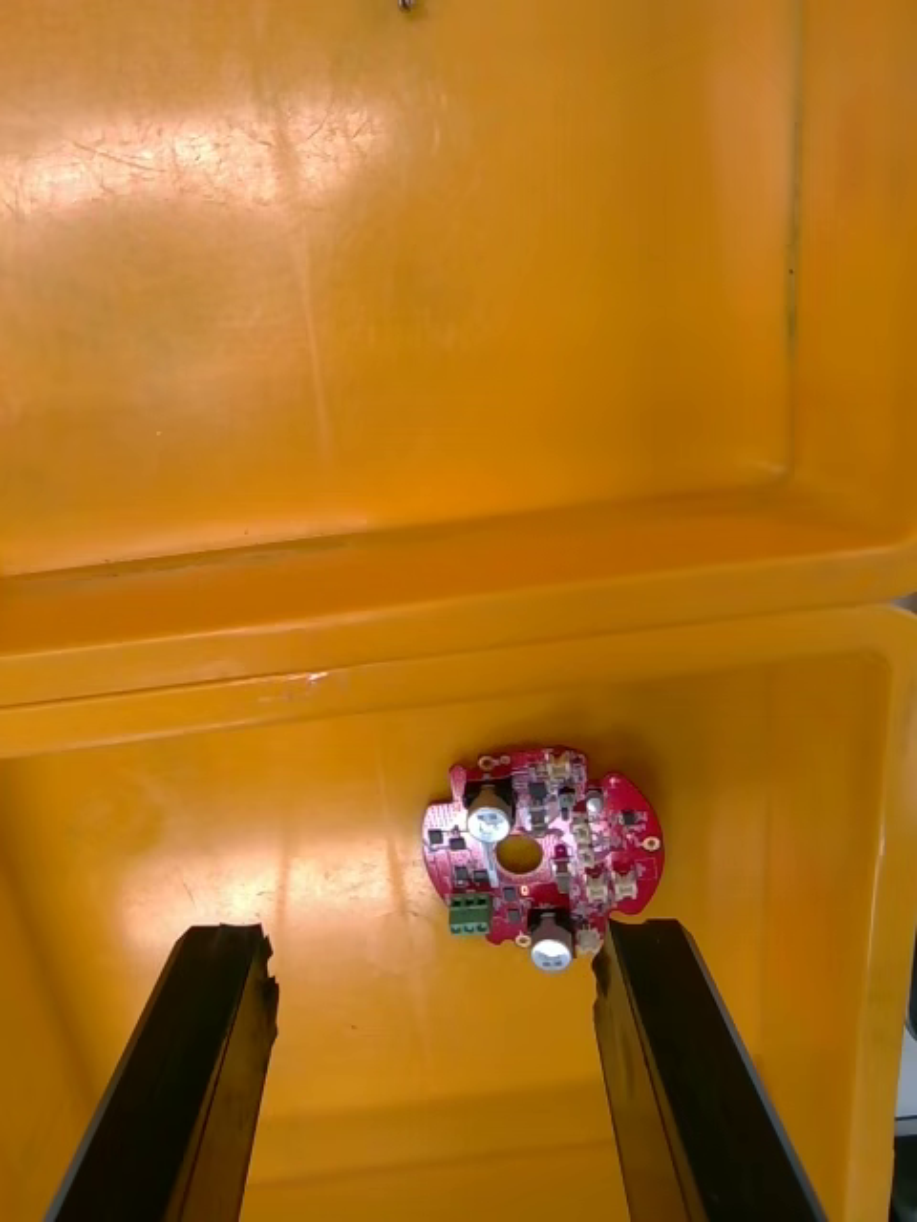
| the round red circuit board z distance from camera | 0.283m |
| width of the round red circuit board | 0.091m |
